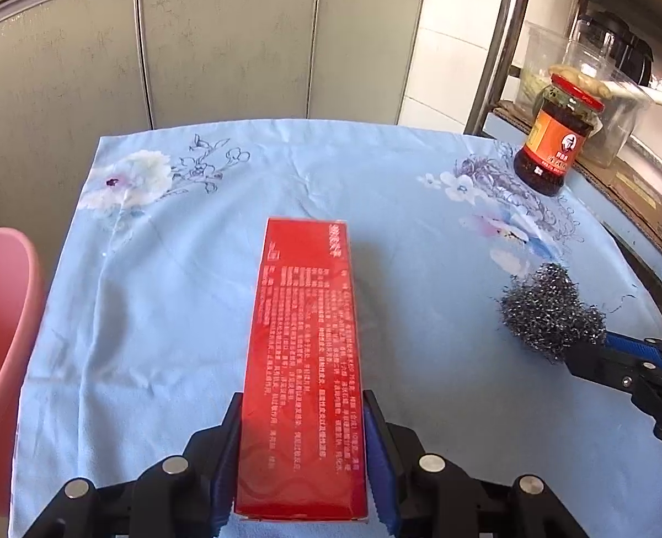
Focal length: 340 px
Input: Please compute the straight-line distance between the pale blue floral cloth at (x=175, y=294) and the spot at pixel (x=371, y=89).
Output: Approximately 0.938 m.
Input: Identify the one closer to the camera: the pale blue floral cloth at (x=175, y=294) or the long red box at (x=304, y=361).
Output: The long red box.
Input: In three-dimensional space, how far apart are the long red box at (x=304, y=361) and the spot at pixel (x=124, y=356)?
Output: Approximately 0.091 m.
